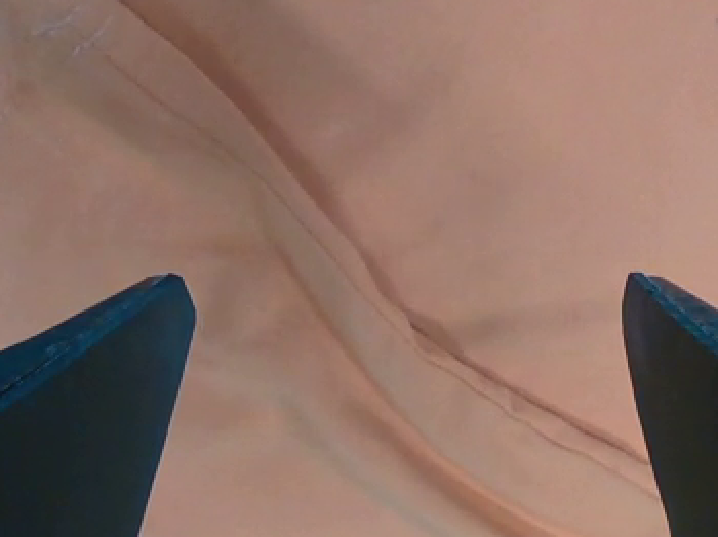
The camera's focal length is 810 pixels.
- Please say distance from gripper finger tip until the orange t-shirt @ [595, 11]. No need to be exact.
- about 10 cm
